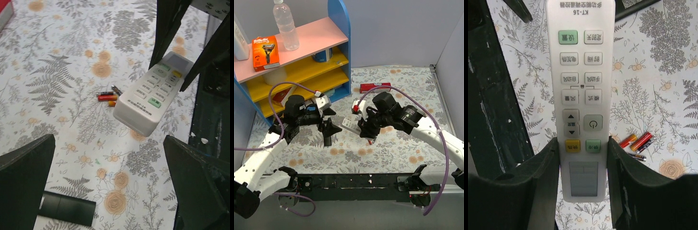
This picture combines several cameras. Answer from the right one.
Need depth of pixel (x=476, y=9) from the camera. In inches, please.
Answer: The camera is 14.0 inches from pixel (x=476, y=9).
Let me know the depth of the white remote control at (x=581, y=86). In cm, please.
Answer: The depth is 11.1 centimeters.
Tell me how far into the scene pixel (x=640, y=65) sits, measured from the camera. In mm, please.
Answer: It's 331 millimeters away.
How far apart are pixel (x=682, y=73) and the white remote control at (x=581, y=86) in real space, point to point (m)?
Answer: Roughly 0.281 meters in a straight line.
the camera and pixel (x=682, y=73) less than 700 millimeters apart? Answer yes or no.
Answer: yes
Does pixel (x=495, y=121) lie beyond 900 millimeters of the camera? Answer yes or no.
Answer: no
